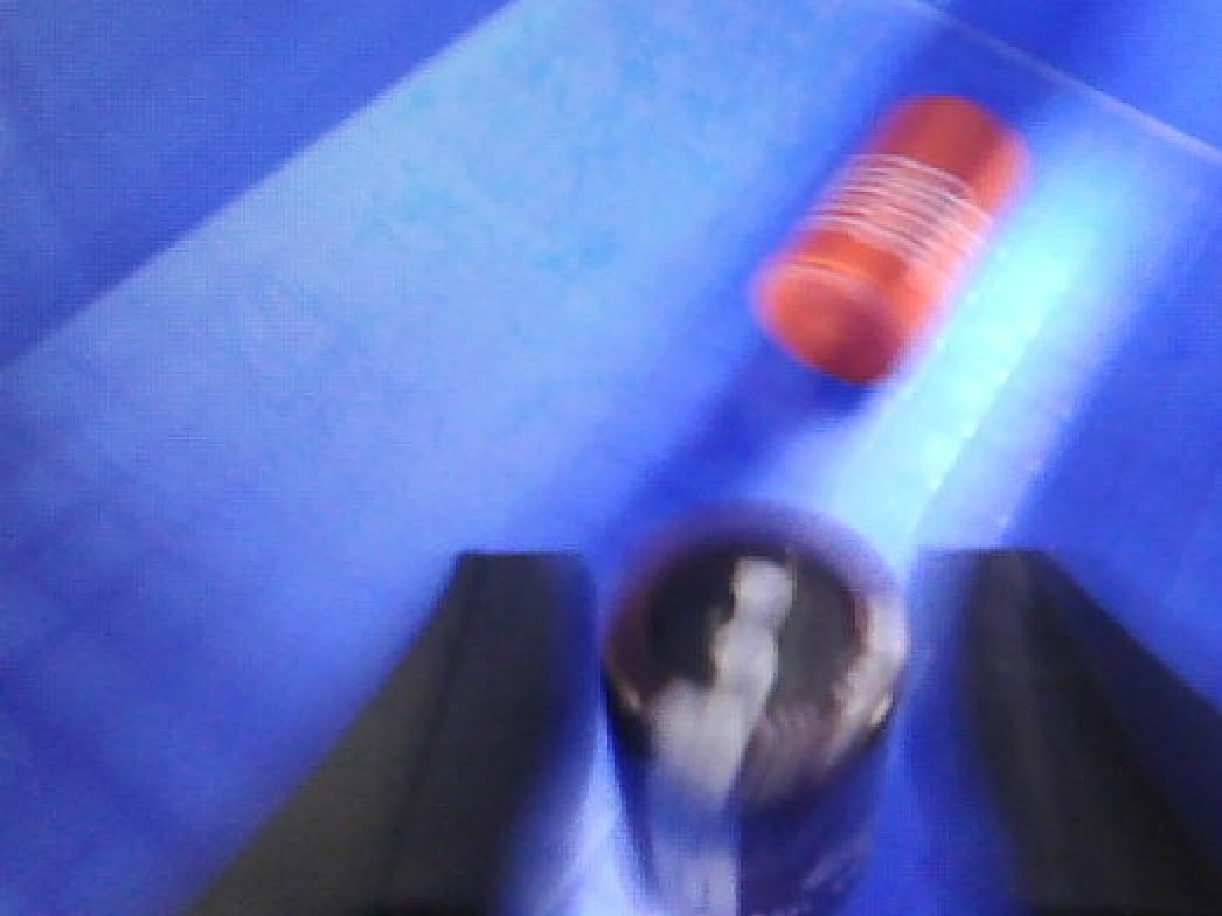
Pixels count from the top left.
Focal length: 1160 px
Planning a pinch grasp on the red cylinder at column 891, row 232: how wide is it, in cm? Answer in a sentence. The real width of the red cylinder at column 891, row 232 is roughly 4.5 cm.
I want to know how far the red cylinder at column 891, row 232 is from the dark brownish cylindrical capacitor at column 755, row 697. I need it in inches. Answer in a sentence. Taking depth into account, the red cylinder at column 891, row 232 and the dark brownish cylindrical capacitor at column 755, row 697 are 8.4 in apart.
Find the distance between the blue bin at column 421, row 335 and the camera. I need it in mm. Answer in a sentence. The blue bin at column 421, row 335 has a depth from the camera of 332 mm.
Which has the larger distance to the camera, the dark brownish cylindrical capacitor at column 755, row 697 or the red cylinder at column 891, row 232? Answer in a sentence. Comparing how far the dark brownish cylindrical capacitor at column 755, row 697 and the red cylinder at column 891, row 232 are from the camera, the farther is the red cylinder.
